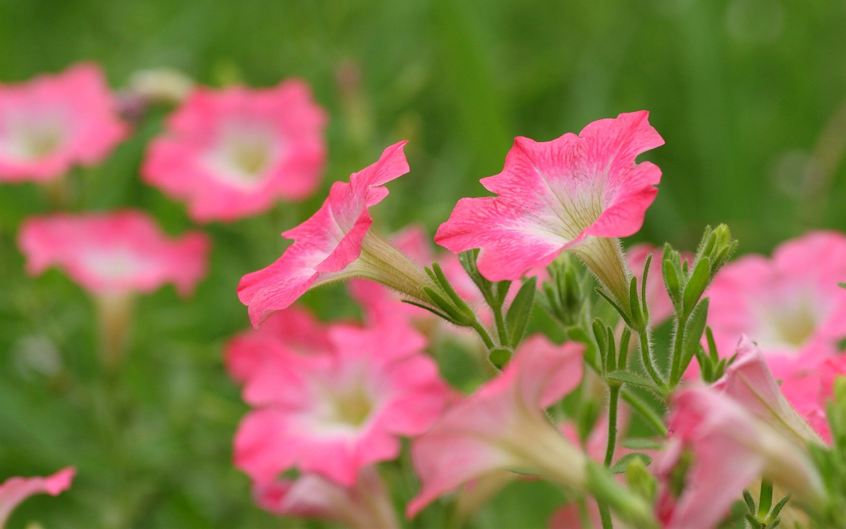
How far away from the viewer does the fuzzy green stem at <649, 359> sit (cm)? Roughly is fine. -> 32
How far back from the lens is the green stem at <612, 424> (cm)? Roughly is fine. -> 32
